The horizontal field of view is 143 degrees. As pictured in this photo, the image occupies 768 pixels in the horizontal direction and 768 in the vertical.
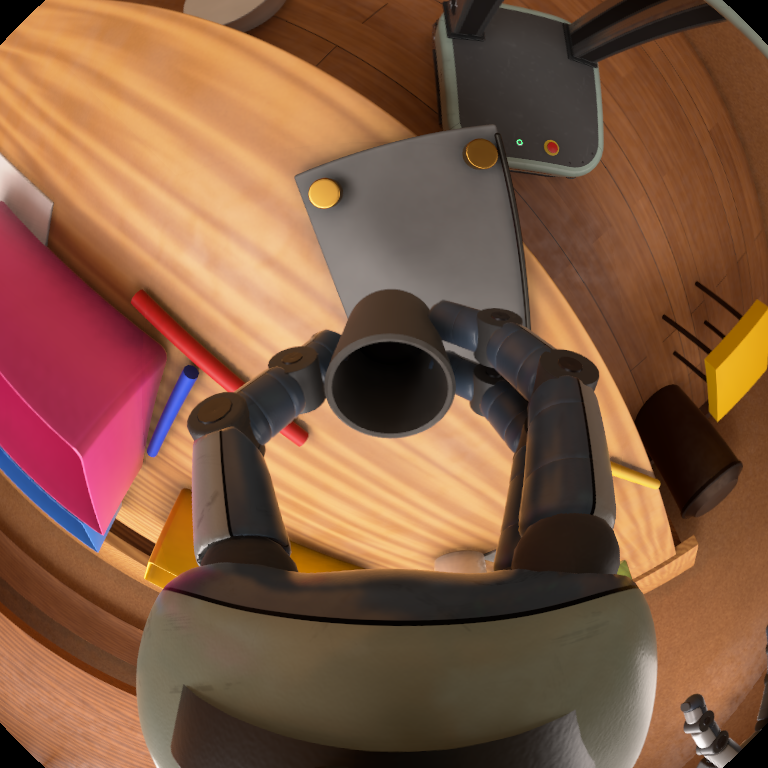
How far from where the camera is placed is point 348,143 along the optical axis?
14.3 centimetres

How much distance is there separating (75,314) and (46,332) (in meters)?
0.035

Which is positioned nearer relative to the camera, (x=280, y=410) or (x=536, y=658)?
(x=536, y=658)

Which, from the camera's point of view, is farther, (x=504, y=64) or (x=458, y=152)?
(x=504, y=64)

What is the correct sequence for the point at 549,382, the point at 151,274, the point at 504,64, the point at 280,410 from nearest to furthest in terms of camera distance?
1. the point at 549,382
2. the point at 280,410
3. the point at 151,274
4. the point at 504,64

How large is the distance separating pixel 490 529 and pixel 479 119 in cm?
91.4

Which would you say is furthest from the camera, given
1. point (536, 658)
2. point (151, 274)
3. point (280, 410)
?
point (151, 274)

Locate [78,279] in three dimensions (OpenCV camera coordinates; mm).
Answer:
(-292, -100, 179)

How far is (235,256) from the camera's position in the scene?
0.610ft

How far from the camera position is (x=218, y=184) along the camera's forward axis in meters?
0.154

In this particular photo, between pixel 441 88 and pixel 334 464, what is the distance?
3.136 ft

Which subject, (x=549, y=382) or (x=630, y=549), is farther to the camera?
(x=630, y=549)

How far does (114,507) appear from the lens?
0.262 meters

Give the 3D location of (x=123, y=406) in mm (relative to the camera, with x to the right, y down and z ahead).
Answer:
(-200, 17, 177)

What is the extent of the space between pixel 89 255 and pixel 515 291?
14.18 inches

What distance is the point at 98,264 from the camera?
17.9 cm

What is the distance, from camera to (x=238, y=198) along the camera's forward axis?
162 mm

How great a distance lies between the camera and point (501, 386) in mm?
104

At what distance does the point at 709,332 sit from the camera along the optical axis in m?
1.080

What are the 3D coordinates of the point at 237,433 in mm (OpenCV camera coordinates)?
(-39, 13, 76)

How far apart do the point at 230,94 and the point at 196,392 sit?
255 millimetres

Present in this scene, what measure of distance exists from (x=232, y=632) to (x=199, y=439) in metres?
0.060

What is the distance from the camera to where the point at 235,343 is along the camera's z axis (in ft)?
0.747
